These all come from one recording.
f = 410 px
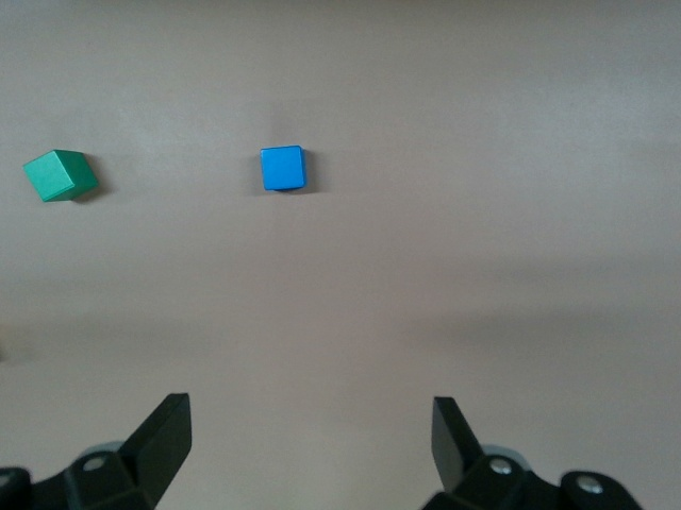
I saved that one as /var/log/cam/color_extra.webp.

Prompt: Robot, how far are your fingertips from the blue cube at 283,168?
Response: about 37 cm

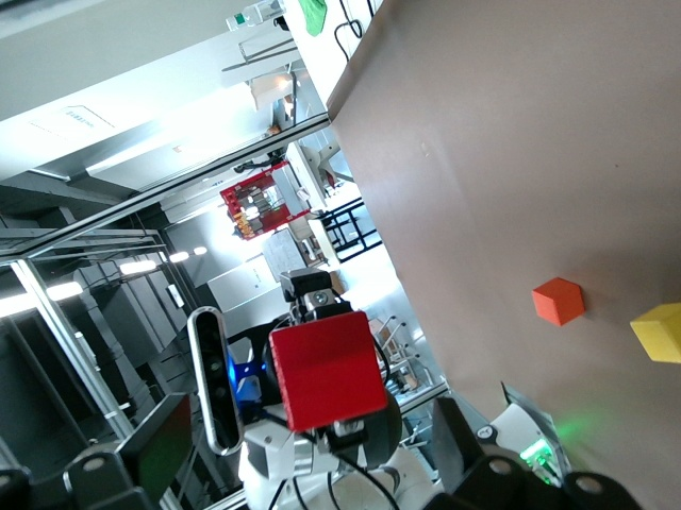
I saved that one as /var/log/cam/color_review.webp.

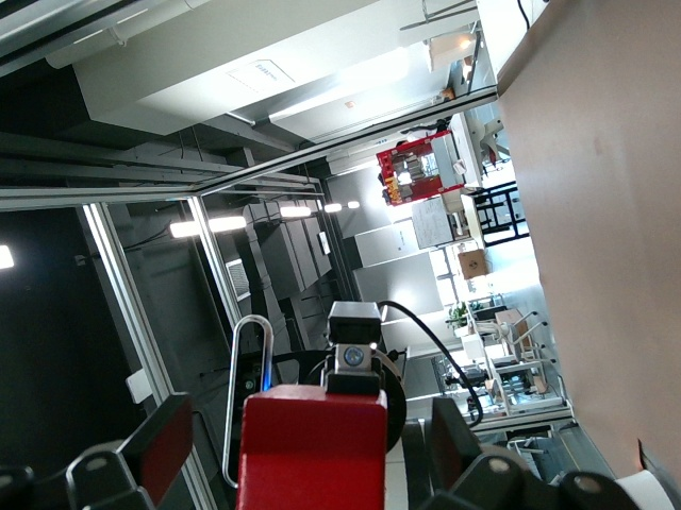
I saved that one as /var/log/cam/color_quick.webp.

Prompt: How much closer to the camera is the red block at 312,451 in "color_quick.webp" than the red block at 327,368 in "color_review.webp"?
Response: 4 cm

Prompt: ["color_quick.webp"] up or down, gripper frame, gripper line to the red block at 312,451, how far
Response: down: 2 cm

